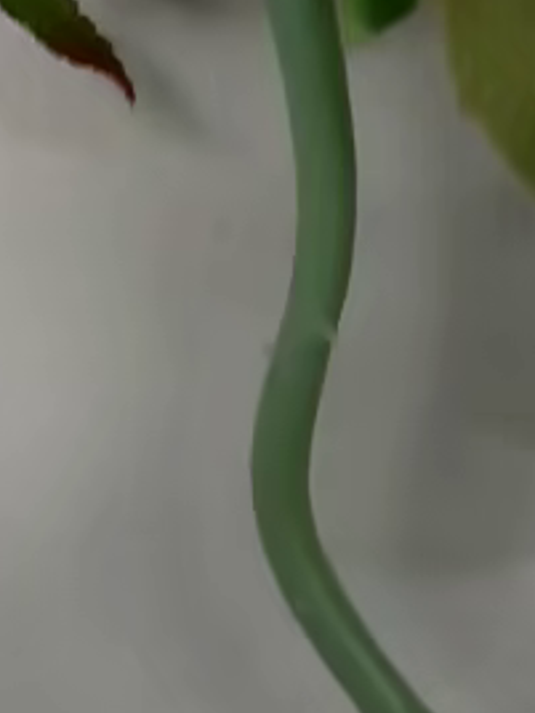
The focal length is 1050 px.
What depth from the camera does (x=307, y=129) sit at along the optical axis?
0.096 m

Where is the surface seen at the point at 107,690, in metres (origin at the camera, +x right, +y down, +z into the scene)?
(-0.017, 0.036, 0.111)

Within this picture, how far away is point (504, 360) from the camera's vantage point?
99 mm

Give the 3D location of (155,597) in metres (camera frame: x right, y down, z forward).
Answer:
(-0.012, 0.025, 0.109)

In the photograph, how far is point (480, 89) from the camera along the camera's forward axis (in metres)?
0.085

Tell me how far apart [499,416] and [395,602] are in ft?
0.070

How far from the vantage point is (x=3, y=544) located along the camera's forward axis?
11.1 centimetres

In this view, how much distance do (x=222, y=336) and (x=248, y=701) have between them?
3.8 centimetres

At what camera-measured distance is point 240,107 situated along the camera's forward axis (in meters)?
0.103

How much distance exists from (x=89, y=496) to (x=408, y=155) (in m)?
0.047

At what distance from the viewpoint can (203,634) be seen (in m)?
0.108

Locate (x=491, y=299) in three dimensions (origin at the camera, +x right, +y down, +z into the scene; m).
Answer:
(0.021, -0.005, 0.098)

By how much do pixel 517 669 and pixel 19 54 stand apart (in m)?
0.079

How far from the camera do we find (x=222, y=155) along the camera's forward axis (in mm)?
104

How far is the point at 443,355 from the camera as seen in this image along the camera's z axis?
99 millimetres

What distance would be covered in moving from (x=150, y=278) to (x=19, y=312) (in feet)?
0.047

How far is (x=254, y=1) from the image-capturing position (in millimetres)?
102

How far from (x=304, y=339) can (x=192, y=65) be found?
0.029m
